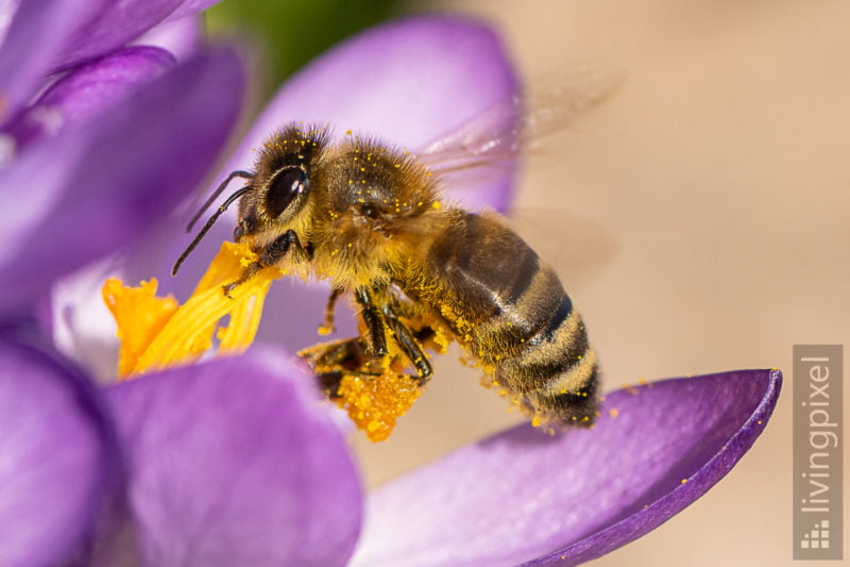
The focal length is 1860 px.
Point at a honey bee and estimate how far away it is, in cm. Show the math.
Pixel: (414, 265)
Edges: (255, 163), (596, 380)
Size in the image = √((596 - 255)² + (380 - 163)²) = 404 px
True size ≈ 1.2 cm
Distance from the camera = focal length · true size / size in the image = 1860 · 1.2 / 404 = 5.5 cm
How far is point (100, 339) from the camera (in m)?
0.063
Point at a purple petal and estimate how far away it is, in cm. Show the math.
Pixel: (574, 479)
Edges: (357, 552), (775, 402)
Size in the image = √((775 - 357)² + (552 - 402)²) = 444 px
True size ≈ 1.4 cm
Distance from the camera = focal length · true size / size in the image = 1860 · 1.4 / 444 = 5.9 cm
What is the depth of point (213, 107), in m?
0.041
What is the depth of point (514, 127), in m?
0.063
